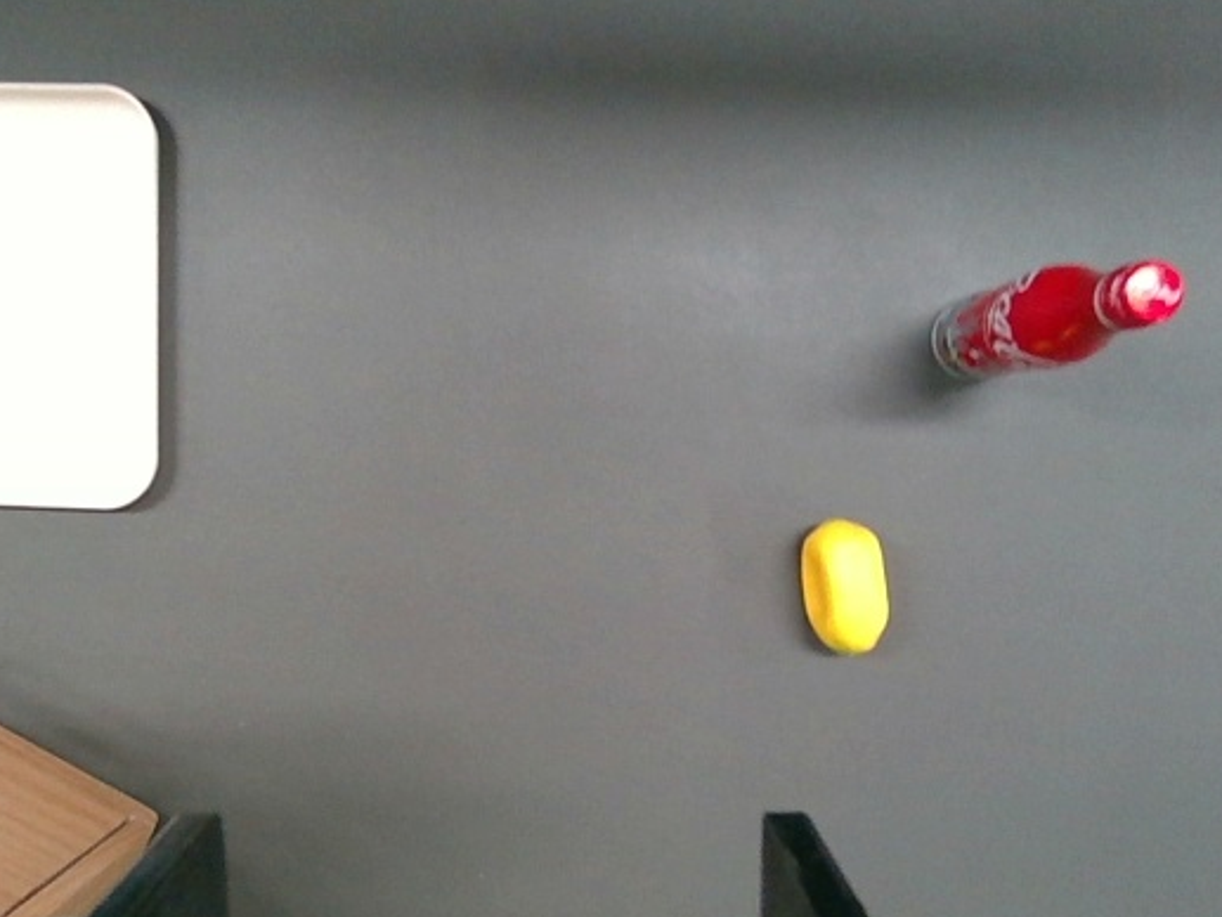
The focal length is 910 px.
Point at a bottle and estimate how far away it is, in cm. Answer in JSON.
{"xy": [1057, 315], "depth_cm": 42.9}
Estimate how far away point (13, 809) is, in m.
0.515
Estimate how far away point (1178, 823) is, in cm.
58.6
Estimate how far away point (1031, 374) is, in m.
0.561
